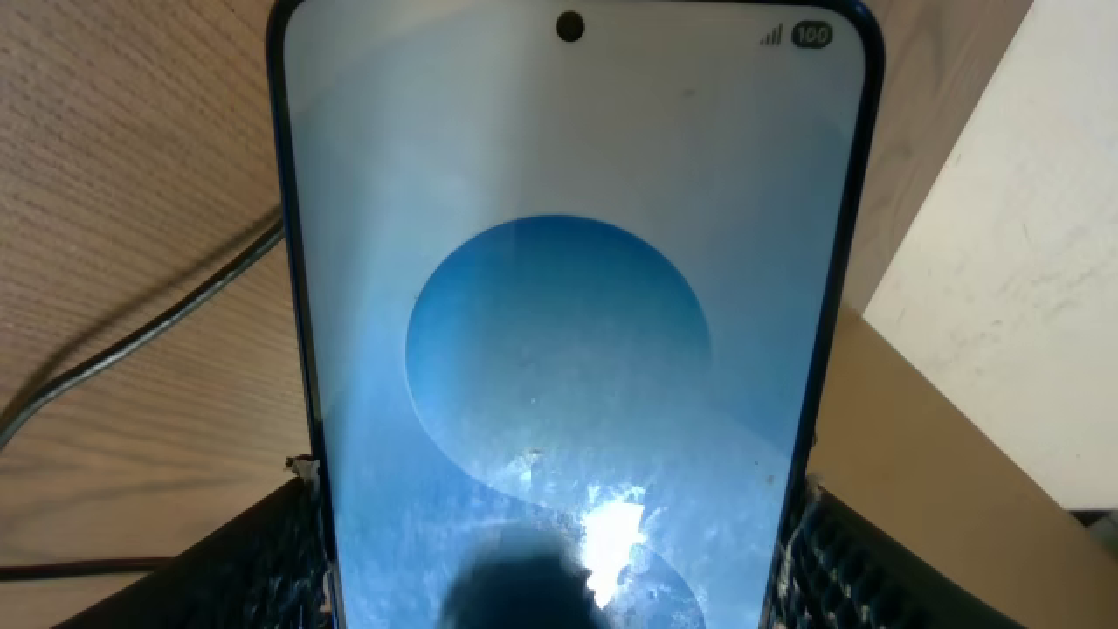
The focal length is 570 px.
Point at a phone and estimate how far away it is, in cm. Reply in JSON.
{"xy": [572, 166], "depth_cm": 7.3}
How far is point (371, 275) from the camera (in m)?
0.078
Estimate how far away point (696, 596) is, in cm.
9.1
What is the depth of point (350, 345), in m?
0.081
